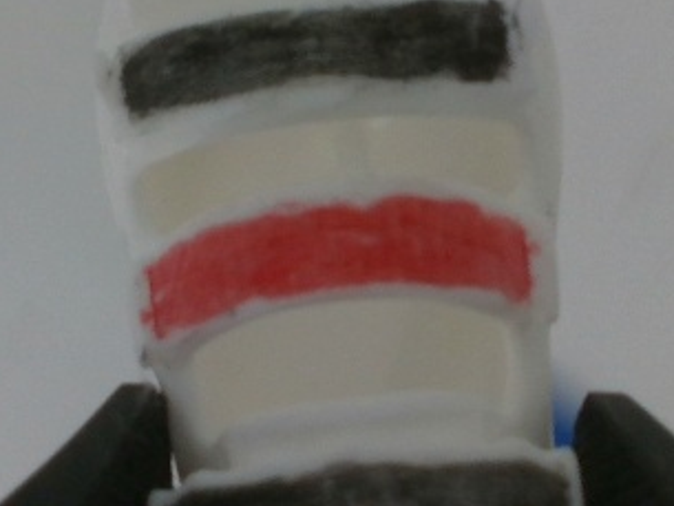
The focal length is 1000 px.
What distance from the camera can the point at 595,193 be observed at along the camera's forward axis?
0.628 ft

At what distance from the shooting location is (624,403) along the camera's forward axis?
0.12 meters

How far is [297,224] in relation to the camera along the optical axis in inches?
3.69

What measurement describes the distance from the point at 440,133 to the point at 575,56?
97 mm

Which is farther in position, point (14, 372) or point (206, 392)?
point (14, 372)

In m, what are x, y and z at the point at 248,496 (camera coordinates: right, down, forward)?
(-0.008, 0.022, 0.091)

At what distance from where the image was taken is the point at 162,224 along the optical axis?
0.10 metres

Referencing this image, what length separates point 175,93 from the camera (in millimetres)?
95

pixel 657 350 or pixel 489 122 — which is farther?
pixel 657 350

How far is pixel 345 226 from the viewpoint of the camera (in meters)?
0.09

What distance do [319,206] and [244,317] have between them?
13 millimetres

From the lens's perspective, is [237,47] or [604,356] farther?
[604,356]

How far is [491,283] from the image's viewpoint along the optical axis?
0.10m

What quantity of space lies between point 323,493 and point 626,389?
0.413ft

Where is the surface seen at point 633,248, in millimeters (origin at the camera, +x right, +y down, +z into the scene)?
(56, -1, 193)

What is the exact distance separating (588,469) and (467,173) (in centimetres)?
3.6

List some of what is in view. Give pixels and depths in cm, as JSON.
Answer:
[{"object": "shoe", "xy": [330, 222], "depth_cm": 9.3}]

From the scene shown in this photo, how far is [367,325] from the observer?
9.4 centimetres
